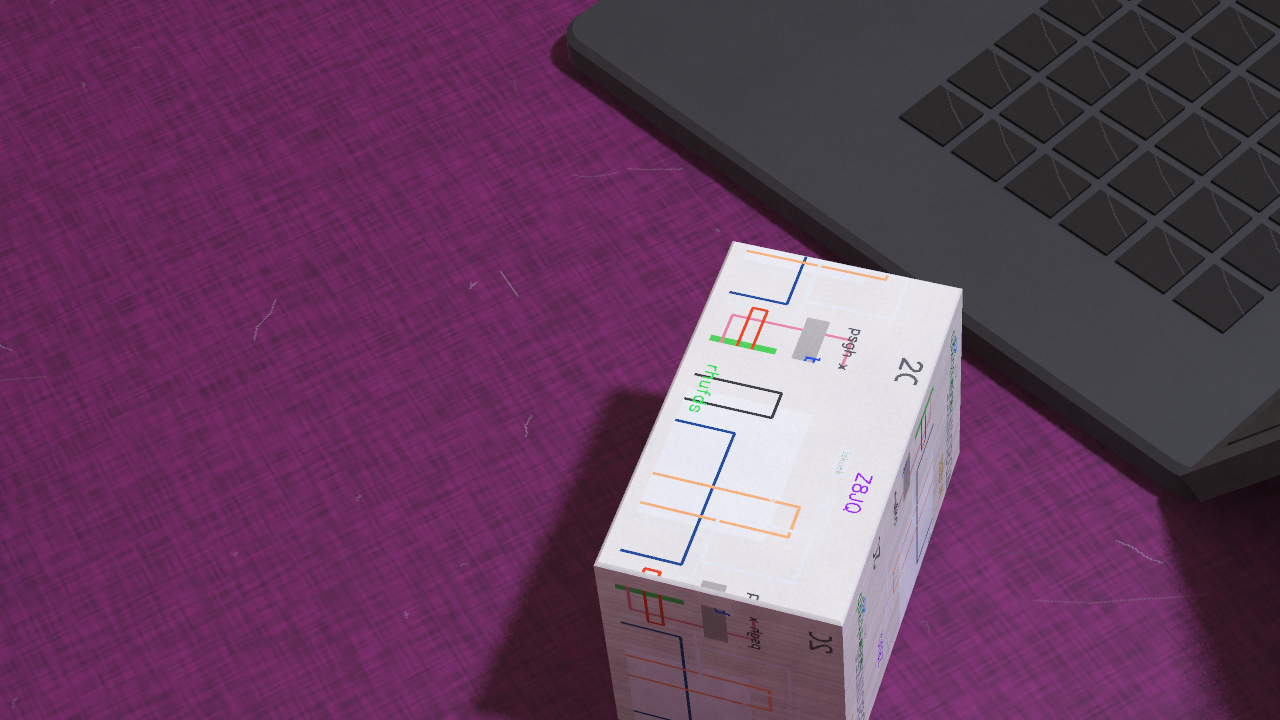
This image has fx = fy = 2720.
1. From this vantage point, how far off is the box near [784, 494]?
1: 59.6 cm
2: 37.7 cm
1
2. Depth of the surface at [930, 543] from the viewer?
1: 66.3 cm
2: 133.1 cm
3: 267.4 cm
1
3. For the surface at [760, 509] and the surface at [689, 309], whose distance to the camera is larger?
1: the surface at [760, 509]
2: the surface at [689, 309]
2
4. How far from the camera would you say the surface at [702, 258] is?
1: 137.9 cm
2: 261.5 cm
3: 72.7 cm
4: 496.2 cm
3
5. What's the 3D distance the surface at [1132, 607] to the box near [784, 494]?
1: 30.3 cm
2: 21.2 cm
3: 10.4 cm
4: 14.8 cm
3
